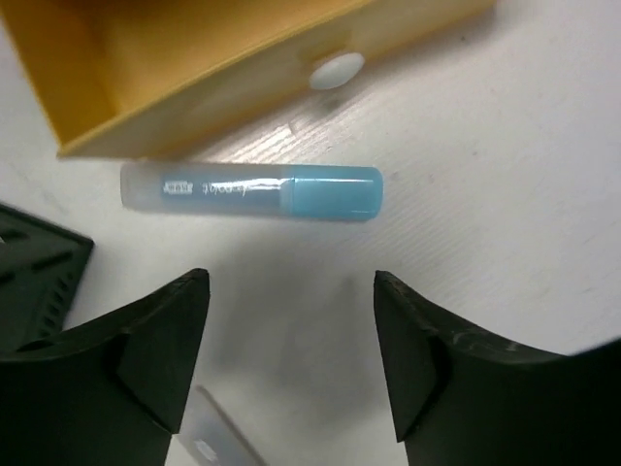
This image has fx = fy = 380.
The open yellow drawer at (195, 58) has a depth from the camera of 17.2 cm.
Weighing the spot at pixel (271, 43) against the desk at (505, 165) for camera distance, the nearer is the spot at pixel (271, 43).
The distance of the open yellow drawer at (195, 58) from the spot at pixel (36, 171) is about 9.2 cm.
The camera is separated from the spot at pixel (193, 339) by 13.2 cm.
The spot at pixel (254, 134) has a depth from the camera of 18.1 cm.
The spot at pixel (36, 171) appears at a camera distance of 17.9 cm.
